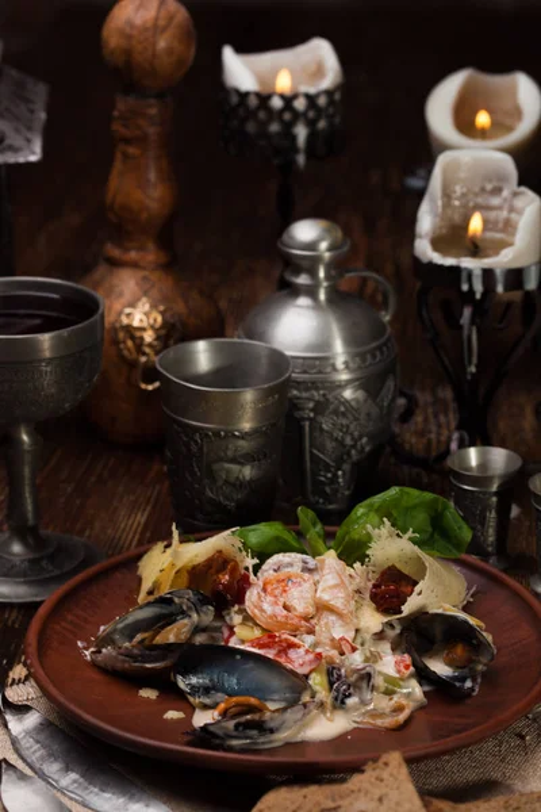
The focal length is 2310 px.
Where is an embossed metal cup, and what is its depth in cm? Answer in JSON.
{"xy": [223, 429], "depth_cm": 122.7}
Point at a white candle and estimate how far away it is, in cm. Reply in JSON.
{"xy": [286, 77], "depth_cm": 144.1}
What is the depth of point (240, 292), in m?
1.670
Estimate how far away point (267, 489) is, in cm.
125.2
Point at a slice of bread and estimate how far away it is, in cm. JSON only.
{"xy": [352, 792], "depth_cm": 99.4}
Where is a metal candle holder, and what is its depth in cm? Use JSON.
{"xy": [281, 131], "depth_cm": 141.7}
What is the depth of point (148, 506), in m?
1.350
